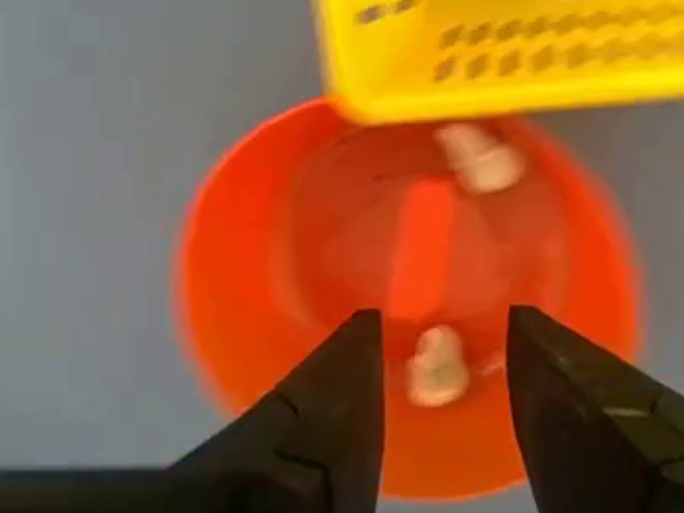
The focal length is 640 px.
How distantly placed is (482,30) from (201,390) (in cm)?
16.1

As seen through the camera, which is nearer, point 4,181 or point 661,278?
point 661,278

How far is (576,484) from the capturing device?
77 millimetres

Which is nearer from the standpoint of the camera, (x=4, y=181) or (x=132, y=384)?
(x=4, y=181)

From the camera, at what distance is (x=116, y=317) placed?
0.239 m

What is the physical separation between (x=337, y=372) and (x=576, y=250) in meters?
0.117

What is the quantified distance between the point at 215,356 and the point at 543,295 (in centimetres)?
9.8

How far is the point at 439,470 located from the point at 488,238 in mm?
69

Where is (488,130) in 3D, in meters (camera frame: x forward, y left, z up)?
(0.169, -0.040, 0.034)

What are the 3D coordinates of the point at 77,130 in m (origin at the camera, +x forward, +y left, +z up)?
(0.213, 0.086, 0.041)

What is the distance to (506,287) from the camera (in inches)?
7.73

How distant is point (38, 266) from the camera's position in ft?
0.782

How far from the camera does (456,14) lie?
0.540 ft

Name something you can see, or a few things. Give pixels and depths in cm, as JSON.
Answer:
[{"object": "small white trinket", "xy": [437, 366], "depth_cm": 20.2}, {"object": "orange bowl", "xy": [405, 291], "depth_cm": 20.6}]

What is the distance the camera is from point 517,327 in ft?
0.324

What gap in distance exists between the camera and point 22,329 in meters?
0.251

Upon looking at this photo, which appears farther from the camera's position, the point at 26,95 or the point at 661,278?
the point at 26,95

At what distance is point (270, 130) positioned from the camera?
15.2 centimetres
